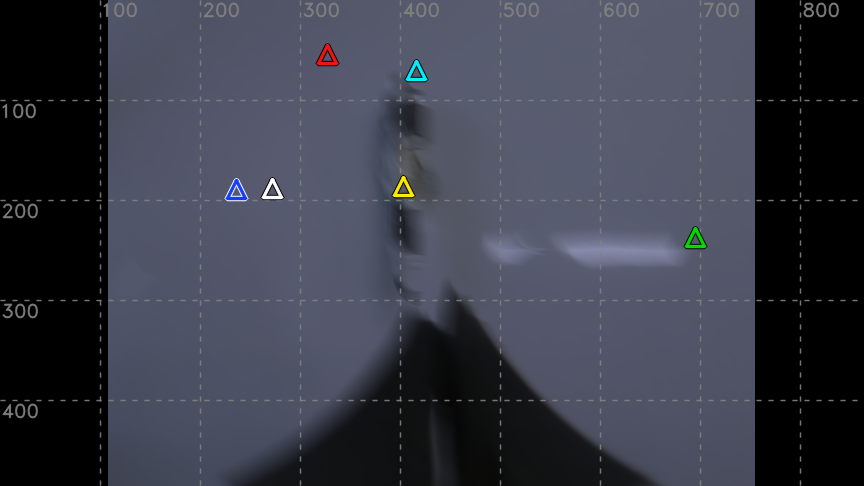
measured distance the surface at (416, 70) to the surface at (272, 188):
0.127 meters
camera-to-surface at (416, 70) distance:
0.382 meters
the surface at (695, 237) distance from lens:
0.359 meters
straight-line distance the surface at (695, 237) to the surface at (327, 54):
0.277 meters
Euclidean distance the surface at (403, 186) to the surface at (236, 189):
0.118 meters
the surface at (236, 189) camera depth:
0.378 meters
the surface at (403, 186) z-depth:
0.348 meters
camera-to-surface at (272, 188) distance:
0.377 meters
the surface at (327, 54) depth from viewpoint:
0.387 meters
